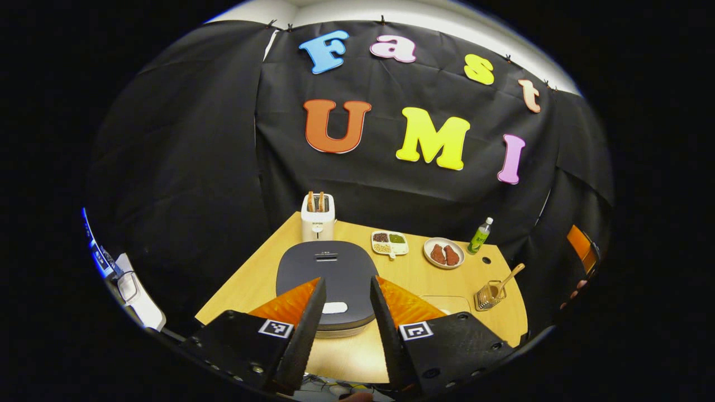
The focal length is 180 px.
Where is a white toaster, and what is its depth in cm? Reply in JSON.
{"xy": [319, 221], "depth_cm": 55.2}
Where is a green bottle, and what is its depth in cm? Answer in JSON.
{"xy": [482, 232], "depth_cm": 58.3}
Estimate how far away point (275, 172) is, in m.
0.860
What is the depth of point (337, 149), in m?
0.782
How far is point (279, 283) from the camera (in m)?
0.275
